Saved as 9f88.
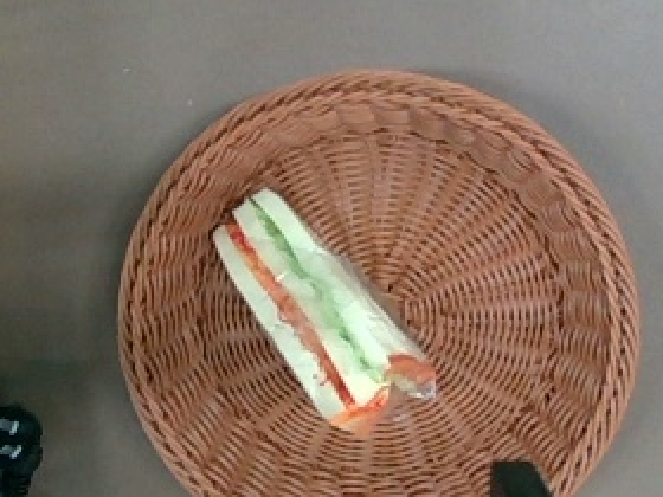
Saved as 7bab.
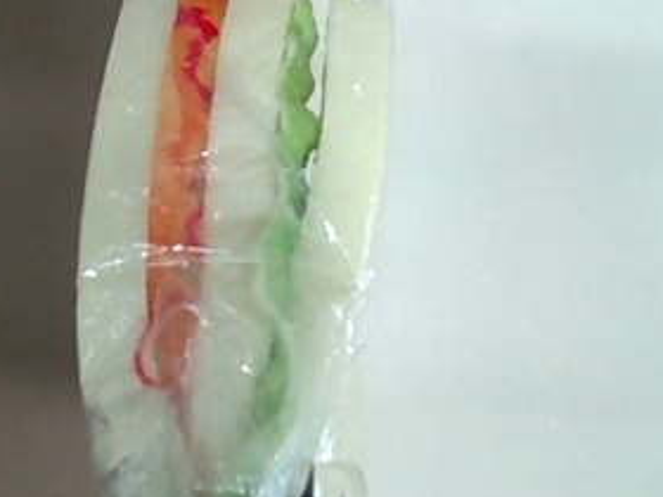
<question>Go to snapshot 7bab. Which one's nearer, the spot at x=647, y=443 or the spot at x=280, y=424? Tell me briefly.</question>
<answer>The spot at x=280, y=424 is closest.</answer>
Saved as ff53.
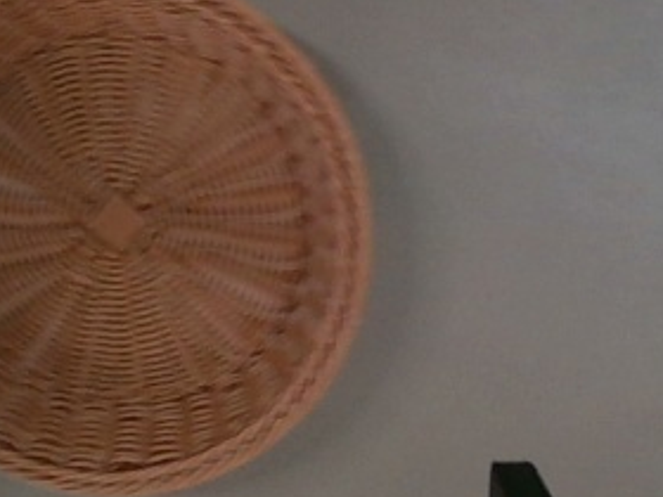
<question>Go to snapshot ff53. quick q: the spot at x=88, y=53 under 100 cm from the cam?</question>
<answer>yes</answer>
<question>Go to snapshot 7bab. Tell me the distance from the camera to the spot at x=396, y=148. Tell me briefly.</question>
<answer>Estimated at 34.4 cm.</answer>
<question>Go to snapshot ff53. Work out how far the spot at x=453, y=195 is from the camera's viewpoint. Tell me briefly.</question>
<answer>Looks like 53.8 cm.</answer>
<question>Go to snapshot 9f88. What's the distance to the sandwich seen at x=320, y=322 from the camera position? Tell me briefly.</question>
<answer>The depth is 48.0 cm.</answer>
